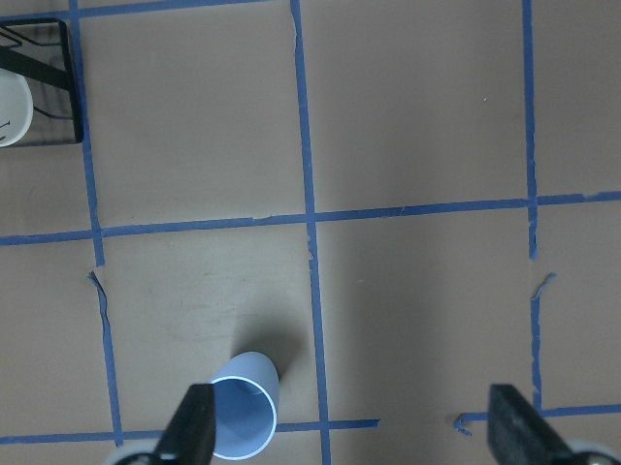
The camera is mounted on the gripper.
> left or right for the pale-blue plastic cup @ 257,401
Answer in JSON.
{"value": "left"}
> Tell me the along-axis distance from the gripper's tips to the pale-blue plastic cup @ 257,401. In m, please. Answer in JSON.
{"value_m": 0.330}
